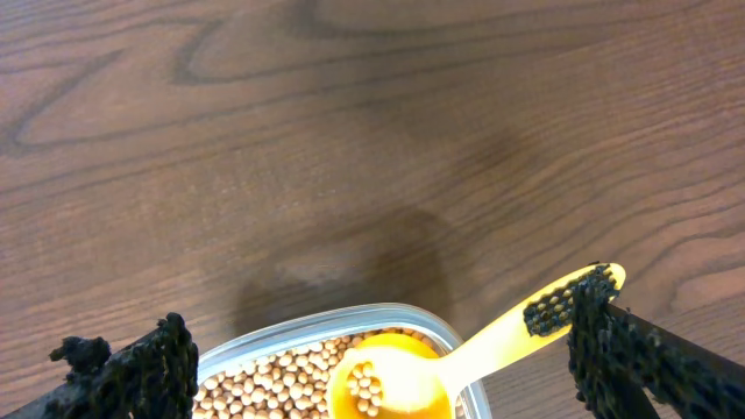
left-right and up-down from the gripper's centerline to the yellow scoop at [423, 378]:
Right: 0.03 m / down: 0.08 m
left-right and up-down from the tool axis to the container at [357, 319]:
Left: 0.01 m / down: 0.05 m
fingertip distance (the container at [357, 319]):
0.09 m
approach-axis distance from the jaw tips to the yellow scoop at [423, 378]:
0.06 m
